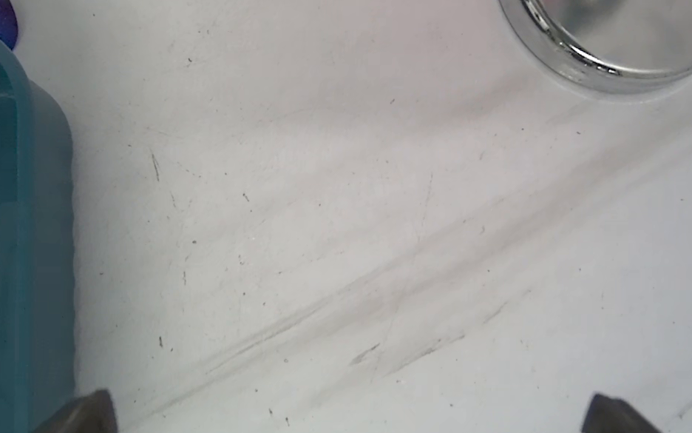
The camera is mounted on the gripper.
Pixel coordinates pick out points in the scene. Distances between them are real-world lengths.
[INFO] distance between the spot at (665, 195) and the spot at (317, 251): 20.0 centimetres
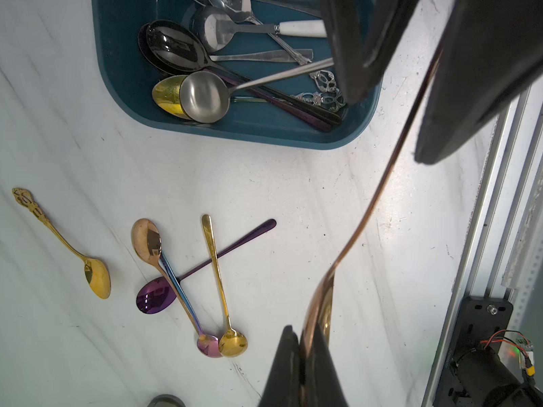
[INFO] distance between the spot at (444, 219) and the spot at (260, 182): 24.5 centimetres
